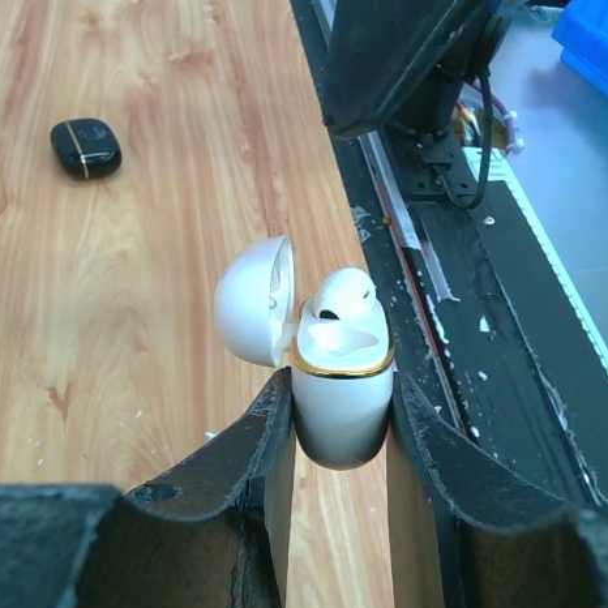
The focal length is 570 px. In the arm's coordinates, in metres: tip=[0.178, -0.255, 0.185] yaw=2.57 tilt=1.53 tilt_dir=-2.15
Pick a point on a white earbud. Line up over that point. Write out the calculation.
White earbud: at (345, 299)
Spot straight below the gripper: (344, 384)
Error right in the image ≈ -0.003 m
Error up in the image ≈ 0.012 m
Image right, in the arm's axes = (cos(yaw), sin(yaw)) = (cos(2.57), sin(2.57)) = (-0.841, 0.541)
Image up, in the arm's axes = (-sin(yaw), cos(yaw)) = (-0.541, -0.841)
Move = error right * image right + error up * image up = -0.003 * (-0.841, 0.541) + 0.012 * (-0.541, -0.841) = (-0.004, -0.012) m
Goal = tip + move = (0.178, -0.255) + (-0.004, -0.012) = (0.174, -0.267) m
Distance to move = sqrt((-0.004)^2 + (-0.012)^2) = 0.013 m
Lined up before moving (within 0.02 m)? 0.013 < 0.02, so yes
